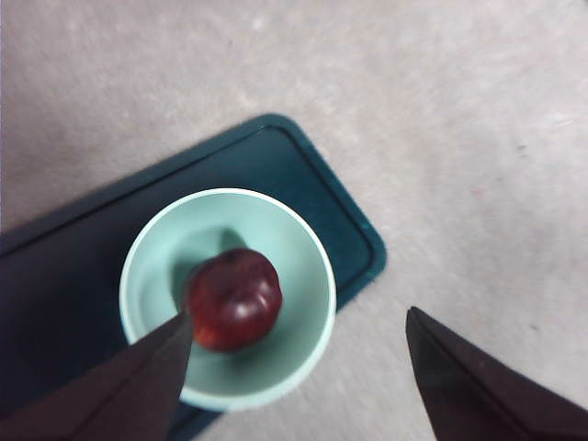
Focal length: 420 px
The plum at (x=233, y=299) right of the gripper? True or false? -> false
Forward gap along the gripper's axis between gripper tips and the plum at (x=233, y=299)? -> 95 millimeters
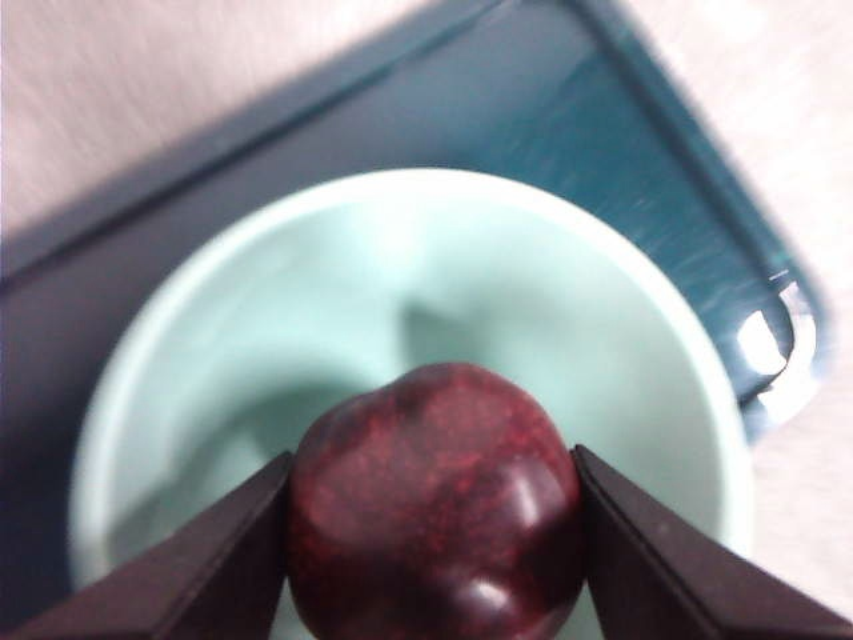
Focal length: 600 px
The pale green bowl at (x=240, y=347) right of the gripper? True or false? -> false
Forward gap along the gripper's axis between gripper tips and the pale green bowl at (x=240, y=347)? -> 22 millimeters
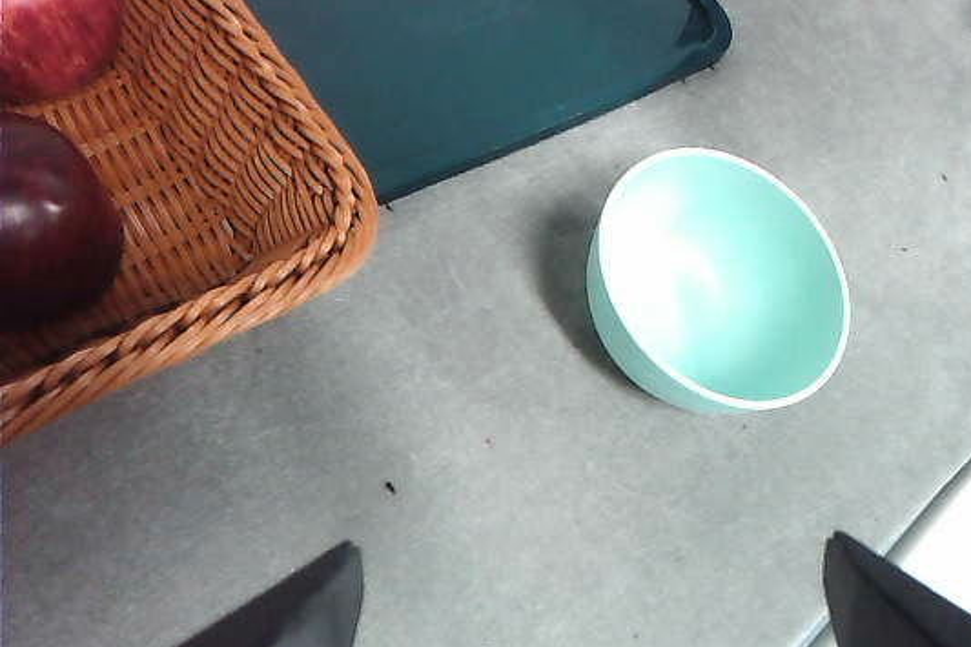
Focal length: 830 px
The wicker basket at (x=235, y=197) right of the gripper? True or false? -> false
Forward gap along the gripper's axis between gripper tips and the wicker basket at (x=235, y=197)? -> 208 millimeters
